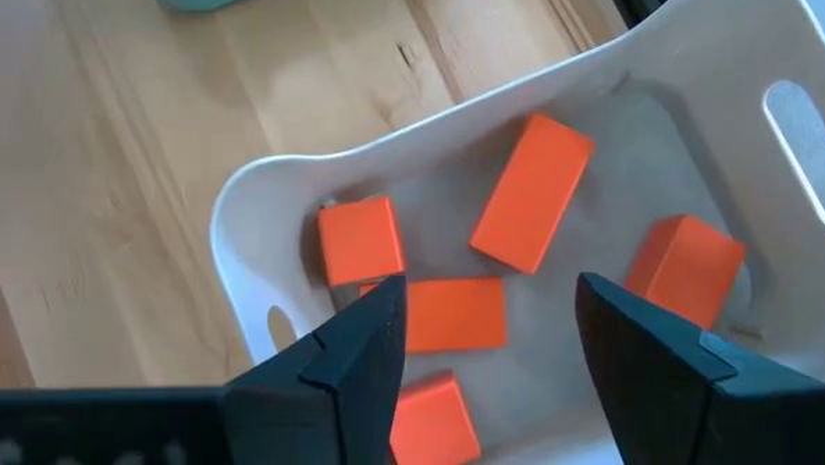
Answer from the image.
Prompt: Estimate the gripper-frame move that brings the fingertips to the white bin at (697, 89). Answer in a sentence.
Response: The end effector reaches the white bin at (697, 89) with its fingertips after moving 0.094 m right, 0.039 m up and 0.104 m forward.

